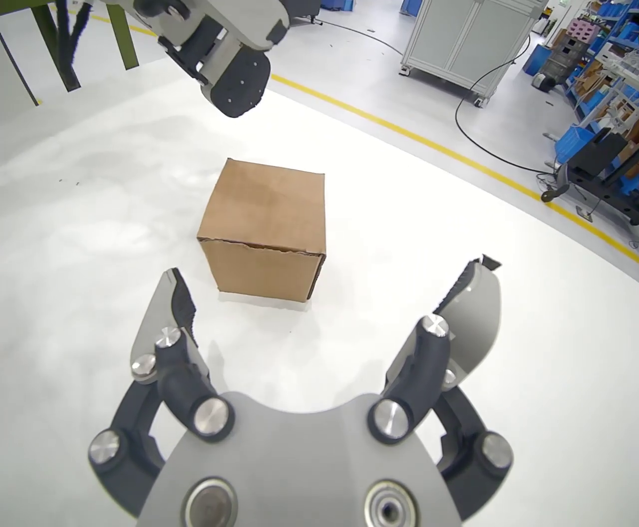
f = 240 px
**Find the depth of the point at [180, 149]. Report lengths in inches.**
12.3

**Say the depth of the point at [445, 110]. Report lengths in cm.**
205.8

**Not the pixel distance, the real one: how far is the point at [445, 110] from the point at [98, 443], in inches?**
109.8

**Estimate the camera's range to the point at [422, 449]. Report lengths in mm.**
52

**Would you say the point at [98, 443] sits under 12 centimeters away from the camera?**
Yes.

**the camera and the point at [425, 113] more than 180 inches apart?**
No.

